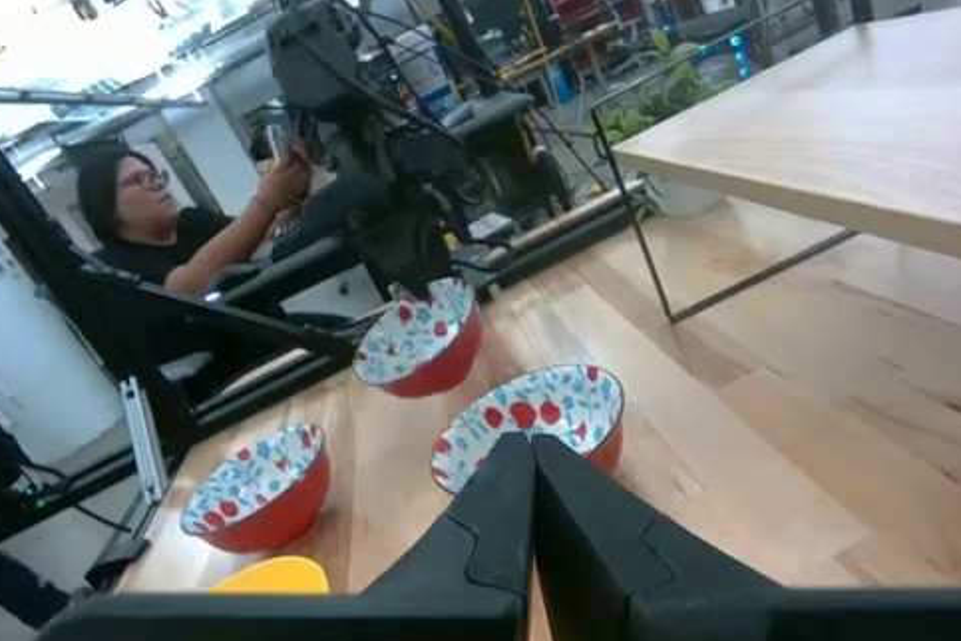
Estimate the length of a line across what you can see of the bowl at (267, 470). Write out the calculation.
Real size ≈ 11.1 cm
Opposite edges: (186, 533), (329, 467)
Apparent size = √((329 - 186)² + (533 - 467)²) = 157 px
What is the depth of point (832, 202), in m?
0.232
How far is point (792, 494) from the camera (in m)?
0.317
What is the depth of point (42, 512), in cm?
78.5
